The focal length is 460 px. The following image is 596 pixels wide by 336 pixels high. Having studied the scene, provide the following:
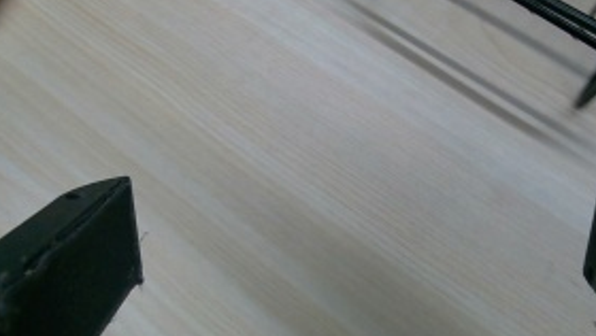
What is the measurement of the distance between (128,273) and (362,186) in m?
0.115

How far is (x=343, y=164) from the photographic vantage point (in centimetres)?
19.0

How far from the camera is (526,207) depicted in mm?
175

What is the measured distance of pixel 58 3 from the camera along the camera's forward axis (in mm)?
233

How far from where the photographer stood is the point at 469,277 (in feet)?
0.558

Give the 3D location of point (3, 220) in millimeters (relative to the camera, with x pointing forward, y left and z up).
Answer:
(200, 124, -22)

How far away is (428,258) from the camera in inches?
6.85

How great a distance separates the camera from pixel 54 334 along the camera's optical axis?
6.6 cm

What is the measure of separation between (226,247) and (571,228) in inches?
5.24

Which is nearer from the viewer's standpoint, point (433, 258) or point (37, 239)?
point (37, 239)

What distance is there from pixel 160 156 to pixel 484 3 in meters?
0.160

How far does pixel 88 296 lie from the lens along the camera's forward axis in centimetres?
7.4

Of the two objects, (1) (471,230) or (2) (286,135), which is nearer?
(1) (471,230)

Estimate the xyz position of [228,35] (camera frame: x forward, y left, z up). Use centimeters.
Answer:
(21.6, 3.2, 6.2)

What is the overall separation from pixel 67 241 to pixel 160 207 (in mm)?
127

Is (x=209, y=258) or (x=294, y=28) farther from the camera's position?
(x=294, y=28)

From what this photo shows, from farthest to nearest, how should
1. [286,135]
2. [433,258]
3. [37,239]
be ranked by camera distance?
[286,135] > [433,258] > [37,239]

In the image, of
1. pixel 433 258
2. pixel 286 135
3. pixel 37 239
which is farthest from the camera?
pixel 286 135

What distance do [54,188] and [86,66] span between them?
5.9 cm

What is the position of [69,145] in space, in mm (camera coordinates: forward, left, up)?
(207, 100, 10)

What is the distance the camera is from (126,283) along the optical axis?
0.086 m

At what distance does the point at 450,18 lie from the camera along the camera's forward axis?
205 millimetres
